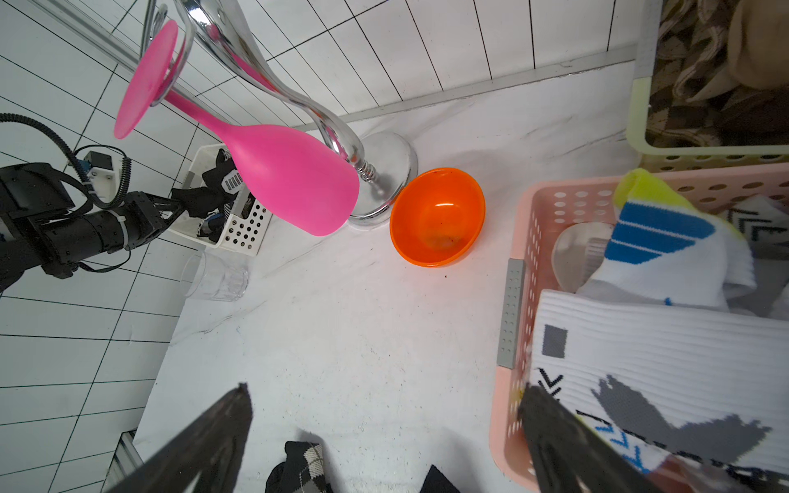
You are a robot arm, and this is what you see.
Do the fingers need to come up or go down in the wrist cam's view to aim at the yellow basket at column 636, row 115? up
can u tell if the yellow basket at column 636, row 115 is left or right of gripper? right
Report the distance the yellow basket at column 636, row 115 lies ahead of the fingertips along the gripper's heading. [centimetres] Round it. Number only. 17
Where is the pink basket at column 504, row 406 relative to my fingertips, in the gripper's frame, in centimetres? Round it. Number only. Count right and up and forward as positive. (+9, -10, +7)
